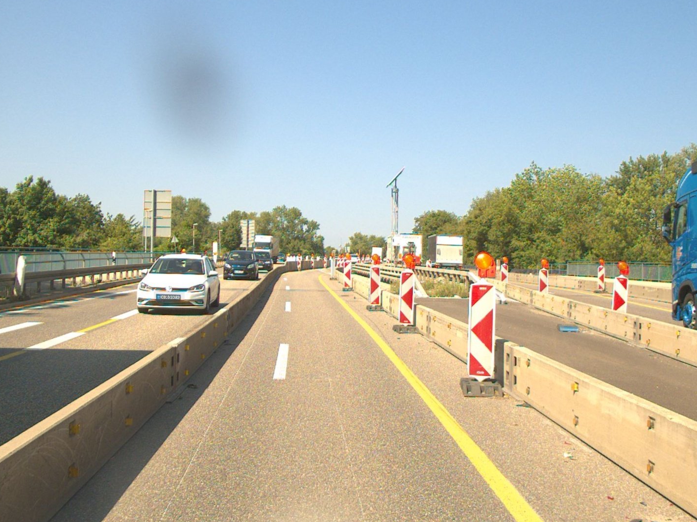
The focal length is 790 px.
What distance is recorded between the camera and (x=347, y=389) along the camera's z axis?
8.97 m

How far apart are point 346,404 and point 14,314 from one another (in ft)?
42.6

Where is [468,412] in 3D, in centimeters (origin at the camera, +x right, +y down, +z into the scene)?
(118, 142, 781)

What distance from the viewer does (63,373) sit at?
9865mm

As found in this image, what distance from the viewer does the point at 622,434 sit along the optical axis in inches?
235

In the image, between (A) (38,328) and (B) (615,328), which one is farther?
(B) (615,328)

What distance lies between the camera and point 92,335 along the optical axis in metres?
14.3

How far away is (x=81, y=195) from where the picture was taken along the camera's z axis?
257 feet

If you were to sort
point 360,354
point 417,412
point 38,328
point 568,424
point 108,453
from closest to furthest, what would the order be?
point 108,453, point 568,424, point 417,412, point 360,354, point 38,328

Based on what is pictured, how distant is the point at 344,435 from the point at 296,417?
848 mm

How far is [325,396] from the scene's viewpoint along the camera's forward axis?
8.57 m

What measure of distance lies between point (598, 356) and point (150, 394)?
791cm

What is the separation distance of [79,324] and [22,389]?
26.0 feet

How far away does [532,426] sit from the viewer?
713 centimetres

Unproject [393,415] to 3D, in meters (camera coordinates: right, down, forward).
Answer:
(0.42, 1.40, 7.55)

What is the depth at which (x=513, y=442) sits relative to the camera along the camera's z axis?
653cm

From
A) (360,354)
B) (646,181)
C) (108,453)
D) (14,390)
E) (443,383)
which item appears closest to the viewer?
(108,453)

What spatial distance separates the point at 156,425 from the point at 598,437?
3.76 meters

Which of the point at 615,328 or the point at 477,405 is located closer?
the point at 477,405

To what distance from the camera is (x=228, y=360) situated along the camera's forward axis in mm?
11235

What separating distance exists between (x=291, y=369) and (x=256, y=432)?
149 inches

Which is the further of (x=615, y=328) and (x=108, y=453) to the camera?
(x=615, y=328)

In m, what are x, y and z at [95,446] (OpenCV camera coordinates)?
(-1.63, 1.14, 5.09)
